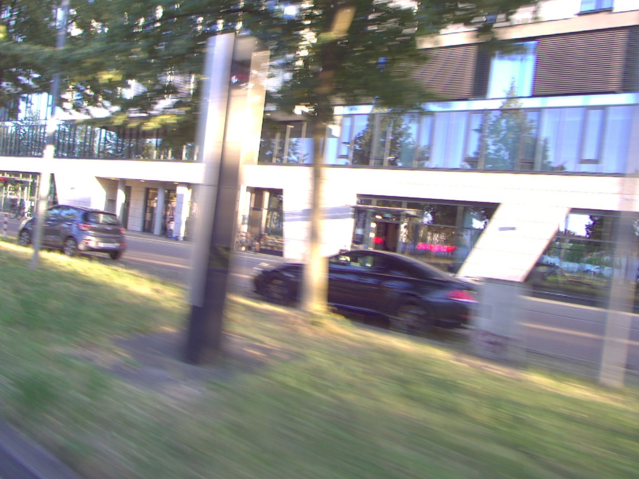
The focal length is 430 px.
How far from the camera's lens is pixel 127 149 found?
28.7 metres

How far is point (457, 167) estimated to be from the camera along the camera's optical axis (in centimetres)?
1851

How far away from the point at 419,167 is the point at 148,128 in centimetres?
1438

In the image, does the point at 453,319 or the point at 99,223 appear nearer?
the point at 453,319

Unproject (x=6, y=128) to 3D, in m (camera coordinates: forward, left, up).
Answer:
(35.90, 27.08, 9.20)

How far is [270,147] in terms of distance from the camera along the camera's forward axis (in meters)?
23.2

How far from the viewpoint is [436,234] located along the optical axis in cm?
2516

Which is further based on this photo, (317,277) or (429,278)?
(429,278)

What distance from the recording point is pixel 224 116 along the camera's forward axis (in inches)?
155

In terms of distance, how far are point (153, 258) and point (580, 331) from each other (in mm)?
13086

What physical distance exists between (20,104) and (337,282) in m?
11.5

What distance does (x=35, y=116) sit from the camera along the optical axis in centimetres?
3397

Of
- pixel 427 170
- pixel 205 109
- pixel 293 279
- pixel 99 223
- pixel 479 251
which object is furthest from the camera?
pixel 427 170

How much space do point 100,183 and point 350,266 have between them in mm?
26593

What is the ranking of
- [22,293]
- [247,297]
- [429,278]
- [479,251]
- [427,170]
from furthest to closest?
1. [427,170]
2. [479,251]
3. [247,297]
4. [429,278]
5. [22,293]

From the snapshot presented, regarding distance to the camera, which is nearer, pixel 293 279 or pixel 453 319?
pixel 453 319

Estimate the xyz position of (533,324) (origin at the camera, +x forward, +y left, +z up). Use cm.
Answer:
(1085, -528, -202)

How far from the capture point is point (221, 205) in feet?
13.2

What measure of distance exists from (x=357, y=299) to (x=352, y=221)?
12.7 metres

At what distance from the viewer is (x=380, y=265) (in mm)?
8049

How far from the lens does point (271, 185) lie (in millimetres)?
22470

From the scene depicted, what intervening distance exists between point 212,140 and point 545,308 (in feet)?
42.4

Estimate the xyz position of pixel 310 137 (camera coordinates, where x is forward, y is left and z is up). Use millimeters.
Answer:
(6255, 129, 1426)
